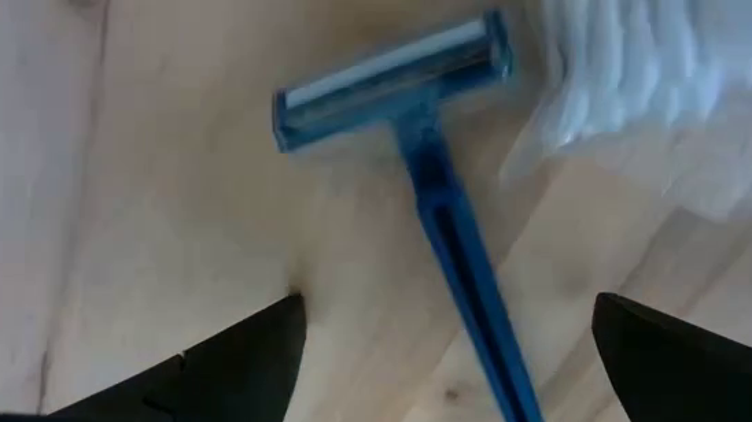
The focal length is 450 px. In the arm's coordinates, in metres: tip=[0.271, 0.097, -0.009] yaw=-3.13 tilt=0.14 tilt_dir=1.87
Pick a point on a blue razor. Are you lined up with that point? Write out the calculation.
Blue razor: pixel (394, 88)
Where the gripper would land: (461, 320)
Offset right in the image ≈ -0.014 m
Offset up in the image ≈ 0.056 m
Image right, in the arm's axes = (cos(yaw), sin(yaw)) = (cos(-3.13), sin(-3.13)) = (-1.000, -0.012)
Image up, in the arm's axes = (-sin(yaw), cos(yaw)) = (0.012, -1.000)
Move = offset right · image right + offset up · image up = -0.014 · (-1.000, -0.012) + 0.056 · (0.012, -1.000) = (0.015, -0.056) m
Target = tip + move = (0.271, 0.097) + (0.015, -0.056) = (0.286, 0.041) m
Length of the move = √(0.015² + (-0.056)²) = 0.058 m
Lined up (within 0.02 m)? 0.058 ≥ 0.02, so no
